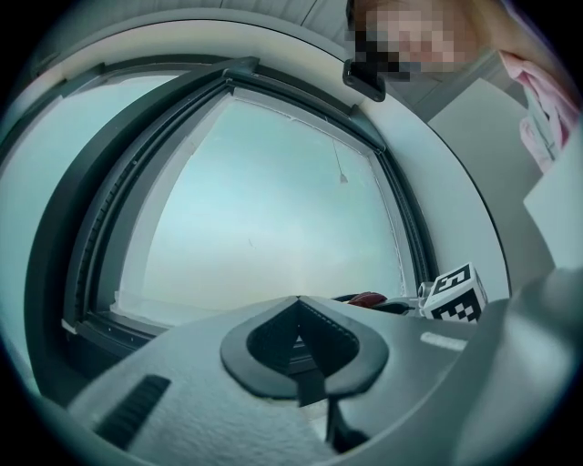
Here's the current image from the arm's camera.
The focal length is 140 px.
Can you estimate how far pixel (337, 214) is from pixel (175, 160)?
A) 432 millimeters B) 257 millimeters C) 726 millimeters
A)

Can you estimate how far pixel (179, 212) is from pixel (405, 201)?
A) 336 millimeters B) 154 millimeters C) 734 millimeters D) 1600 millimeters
C)

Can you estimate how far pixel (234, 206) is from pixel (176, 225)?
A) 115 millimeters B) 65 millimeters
A)

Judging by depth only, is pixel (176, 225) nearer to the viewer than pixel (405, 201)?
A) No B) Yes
B)

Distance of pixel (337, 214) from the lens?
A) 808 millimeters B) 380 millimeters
B)

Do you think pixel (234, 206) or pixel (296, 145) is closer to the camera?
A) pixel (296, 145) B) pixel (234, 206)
B)

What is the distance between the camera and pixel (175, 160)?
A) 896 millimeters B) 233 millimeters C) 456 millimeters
B)

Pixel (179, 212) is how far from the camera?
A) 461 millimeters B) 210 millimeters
B)

